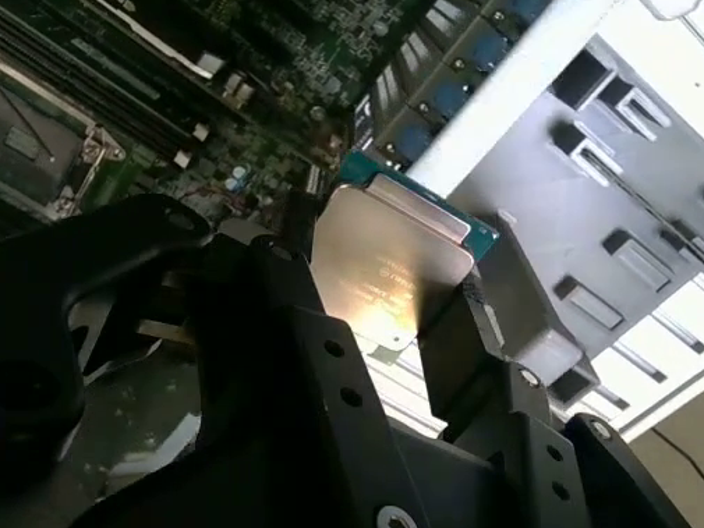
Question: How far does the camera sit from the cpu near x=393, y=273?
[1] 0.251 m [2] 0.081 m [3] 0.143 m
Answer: 3

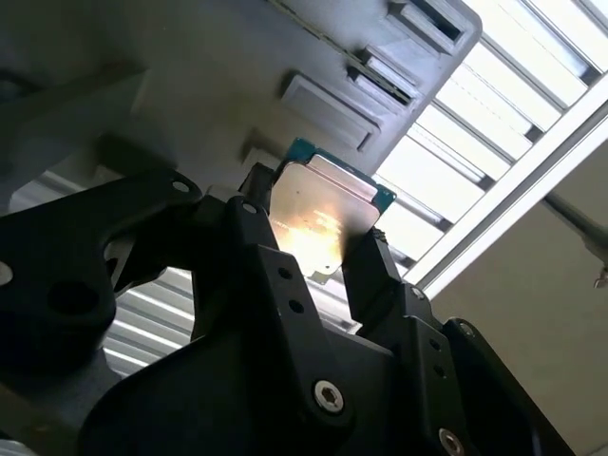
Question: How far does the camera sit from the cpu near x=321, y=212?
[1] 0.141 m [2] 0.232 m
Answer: 1

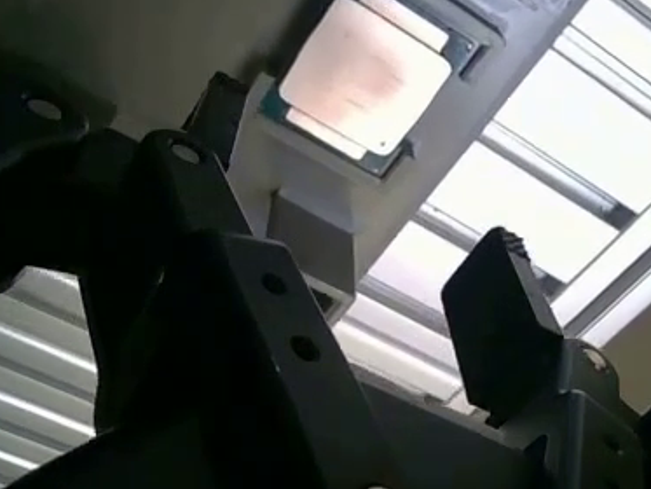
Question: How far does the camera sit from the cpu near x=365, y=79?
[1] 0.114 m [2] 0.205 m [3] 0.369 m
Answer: 2

